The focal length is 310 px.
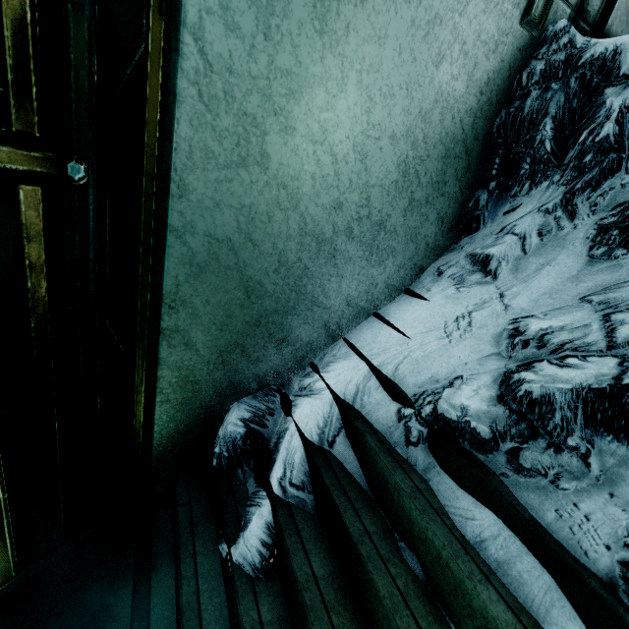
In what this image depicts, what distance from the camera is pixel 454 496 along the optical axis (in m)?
0.98

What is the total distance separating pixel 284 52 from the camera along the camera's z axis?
3.39 feet

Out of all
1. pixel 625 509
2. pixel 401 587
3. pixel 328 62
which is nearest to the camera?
pixel 625 509

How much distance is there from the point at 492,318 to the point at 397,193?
679 millimetres

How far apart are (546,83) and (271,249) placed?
138 cm

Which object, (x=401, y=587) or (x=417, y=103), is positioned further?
(x=417, y=103)

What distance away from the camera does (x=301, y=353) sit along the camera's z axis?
1.58m

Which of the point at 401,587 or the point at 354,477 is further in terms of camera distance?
the point at 354,477

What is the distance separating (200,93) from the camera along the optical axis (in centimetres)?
99

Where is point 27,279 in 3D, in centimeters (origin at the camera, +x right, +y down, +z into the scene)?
(-76, -9, 83)

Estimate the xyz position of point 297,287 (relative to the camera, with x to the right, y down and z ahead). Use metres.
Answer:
(-0.08, -0.12, 1.42)

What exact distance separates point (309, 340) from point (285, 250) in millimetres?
482

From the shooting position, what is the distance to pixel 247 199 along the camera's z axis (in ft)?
3.86

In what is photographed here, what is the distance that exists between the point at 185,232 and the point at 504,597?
1.41 m

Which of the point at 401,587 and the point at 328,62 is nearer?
the point at 401,587

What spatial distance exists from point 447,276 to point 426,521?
107cm

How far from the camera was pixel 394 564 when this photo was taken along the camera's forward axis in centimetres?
93

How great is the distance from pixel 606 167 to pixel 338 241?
1012 mm

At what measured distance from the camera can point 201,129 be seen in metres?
1.03

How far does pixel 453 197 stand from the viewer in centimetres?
156

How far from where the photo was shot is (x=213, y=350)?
1.38m

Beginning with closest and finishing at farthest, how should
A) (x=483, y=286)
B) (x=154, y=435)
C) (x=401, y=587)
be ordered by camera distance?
1. (x=401, y=587)
2. (x=483, y=286)
3. (x=154, y=435)

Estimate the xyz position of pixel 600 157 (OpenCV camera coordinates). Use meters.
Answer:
(1.05, -0.58, 1.16)
